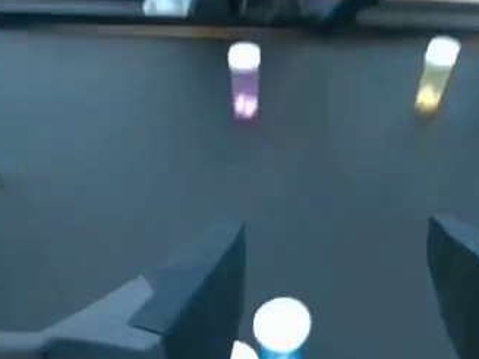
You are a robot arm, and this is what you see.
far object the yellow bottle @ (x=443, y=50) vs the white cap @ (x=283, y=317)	yellow bottle
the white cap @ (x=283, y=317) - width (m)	0.029
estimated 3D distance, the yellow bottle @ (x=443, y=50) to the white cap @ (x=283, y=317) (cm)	30.0
